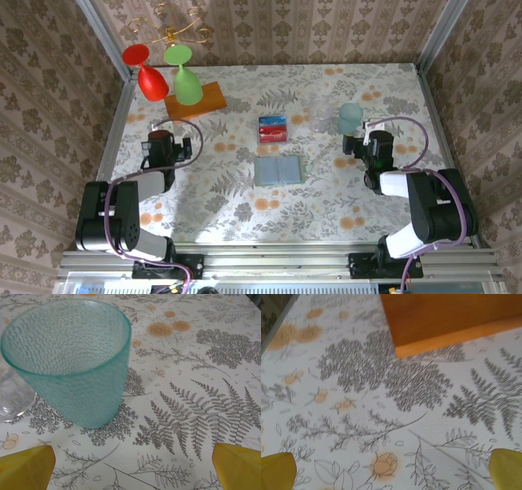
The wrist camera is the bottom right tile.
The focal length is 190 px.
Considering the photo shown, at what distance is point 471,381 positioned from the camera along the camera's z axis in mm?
176

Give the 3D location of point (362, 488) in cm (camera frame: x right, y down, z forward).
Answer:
(-2.3, 7.4, 14.8)

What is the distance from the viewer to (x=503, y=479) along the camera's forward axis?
0.278ft

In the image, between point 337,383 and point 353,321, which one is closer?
point 337,383

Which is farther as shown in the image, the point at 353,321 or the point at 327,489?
the point at 353,321

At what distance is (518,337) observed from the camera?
0.627 feet

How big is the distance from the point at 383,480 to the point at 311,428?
8.3 centimetres

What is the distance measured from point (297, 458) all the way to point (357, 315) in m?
0.179

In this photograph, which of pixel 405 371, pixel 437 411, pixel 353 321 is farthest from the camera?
pixel 353 321

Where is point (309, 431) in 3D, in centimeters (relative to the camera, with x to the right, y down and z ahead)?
(-7.6, 3.6, 17.7)

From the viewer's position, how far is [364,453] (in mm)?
160

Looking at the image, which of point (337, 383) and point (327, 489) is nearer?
point (327, 489)

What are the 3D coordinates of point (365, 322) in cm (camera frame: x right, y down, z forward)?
(-3.2, -8.6, 23.6)

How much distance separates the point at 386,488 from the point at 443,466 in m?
0.046

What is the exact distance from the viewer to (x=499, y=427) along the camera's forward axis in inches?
6.05

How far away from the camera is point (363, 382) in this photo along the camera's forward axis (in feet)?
0.636

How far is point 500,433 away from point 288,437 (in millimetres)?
182

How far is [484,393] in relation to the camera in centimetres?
16.9

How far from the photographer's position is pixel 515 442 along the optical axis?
0.480 feet

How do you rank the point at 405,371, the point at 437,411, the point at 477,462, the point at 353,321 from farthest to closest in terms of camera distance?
1. the point at 353,321
2. the point at 405,371
3. the point at 437,411
4. the point at 477,462

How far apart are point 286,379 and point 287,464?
0.490 ft

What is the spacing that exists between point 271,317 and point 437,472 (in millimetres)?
360

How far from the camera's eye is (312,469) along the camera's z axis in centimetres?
16.1
